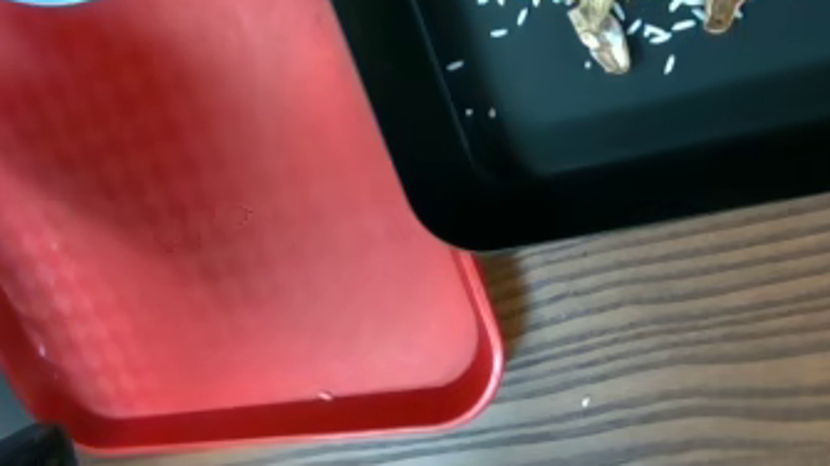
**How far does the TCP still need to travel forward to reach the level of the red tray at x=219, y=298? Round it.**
~0.25 meters

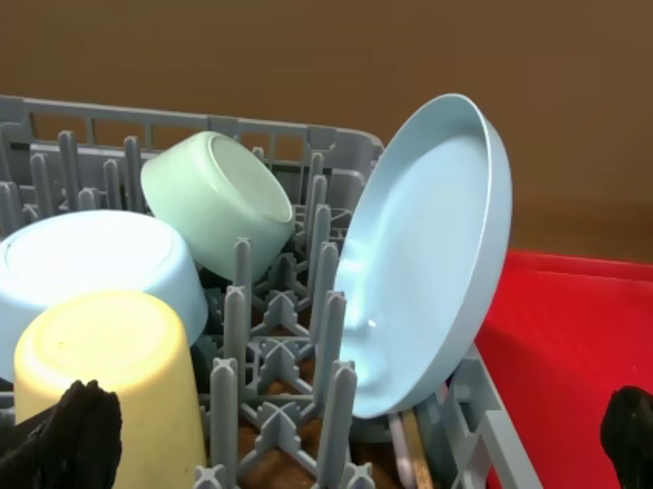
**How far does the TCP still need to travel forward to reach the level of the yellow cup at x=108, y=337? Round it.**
~0.08 meters

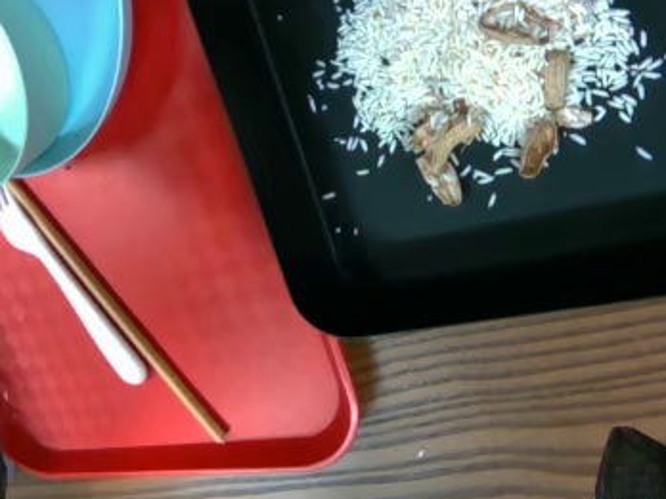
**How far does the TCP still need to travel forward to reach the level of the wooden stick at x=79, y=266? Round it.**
~0.26 meters

